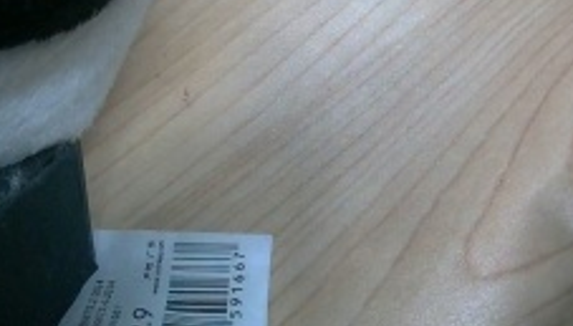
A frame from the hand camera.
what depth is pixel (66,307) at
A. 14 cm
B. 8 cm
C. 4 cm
B.
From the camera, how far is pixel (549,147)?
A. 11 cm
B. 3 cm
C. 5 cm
A.
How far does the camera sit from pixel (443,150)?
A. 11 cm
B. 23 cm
A.
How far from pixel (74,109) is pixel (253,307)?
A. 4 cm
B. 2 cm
A.
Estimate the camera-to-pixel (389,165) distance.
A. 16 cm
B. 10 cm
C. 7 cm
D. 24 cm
B.
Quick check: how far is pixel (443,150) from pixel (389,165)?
1 cm
